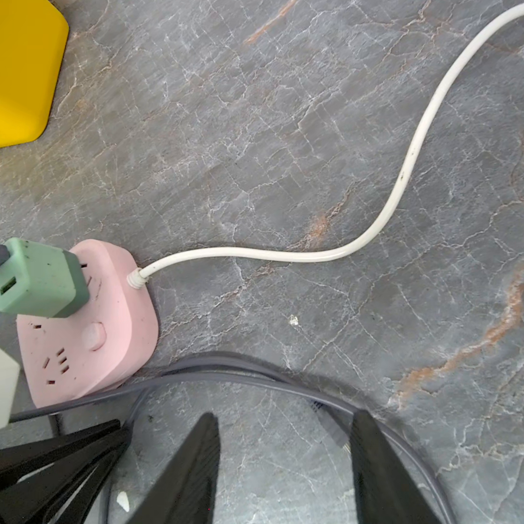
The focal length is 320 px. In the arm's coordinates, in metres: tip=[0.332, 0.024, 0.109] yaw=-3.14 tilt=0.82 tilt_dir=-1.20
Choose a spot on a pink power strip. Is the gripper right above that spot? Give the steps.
Pink power strip: pixel (132, 319)
Going straight down, the gripper lands at: (342, 395)
Error right in the image ≈ -0.130 m
Error up in the image ≈ 0.040 m
Image right, in the arm's axes = (cos(yaw), sin(yaw)) = (cos(-3.14), sin(-3.14)) = (-1.000, -0.002)
Image up, in the arm's axes = (-sin(yaw), cos(yaw)) = (0.002, -1.000)
Move = error right × image right + error up × image up = -0.130 × (-1.000, -0.002) + 0.040 × (0.002, -1.000) = (0.130, -0.040) m
Target = tip + move = (0.332, 0.024) + (0.130, -0.040) = (0.462, -0.016) m
Distance to move = √(0.130² + (-0.040)²) = 0.136 m
Lined up (within 0.02 m)? 0.136 ≥ 0.02, so no
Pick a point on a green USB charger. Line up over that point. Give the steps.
Green USB charger: pixel (37, 286)
Going straight down, the gripper lands at: (342, 395)
Error right in the image ≈ -0.165 m
Error up in the image ≈ 0.055 m
Image right, in the arm's axes = (cos(yaw), sin(yaw)) = (cos(-3.14), sin(-3.14)) = (-1.000, -0.002)
Image up, in the arm's axes = (-sin(yaw), cos(yaw)) = (0.002, -1.000)
Move = error right × image right + error up × image up = -0.165 × (-1.000, -0.002) + 0.055 × (0.002, -1.000) = (0.165, -0.055) m
Target = tip + move = (0.332, 0.024) + (0.165, -0.055) = (0.497, -0.031) m
Distance to move = √(0.165² + (-0.055)²) = 0.174 m
Lined up already (within 0.02 m)? 0.174 ≥ 0.02, so no
